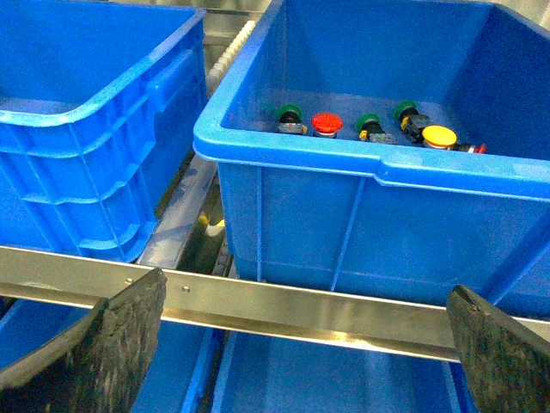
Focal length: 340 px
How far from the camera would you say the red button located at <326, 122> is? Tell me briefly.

It's about 0.449 m away.

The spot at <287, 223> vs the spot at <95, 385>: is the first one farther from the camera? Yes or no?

Yes.

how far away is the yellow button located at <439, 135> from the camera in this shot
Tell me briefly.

Roughly 0.449 m.

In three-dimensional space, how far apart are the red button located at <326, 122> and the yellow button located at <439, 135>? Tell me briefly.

Best guess: 0.150 m.

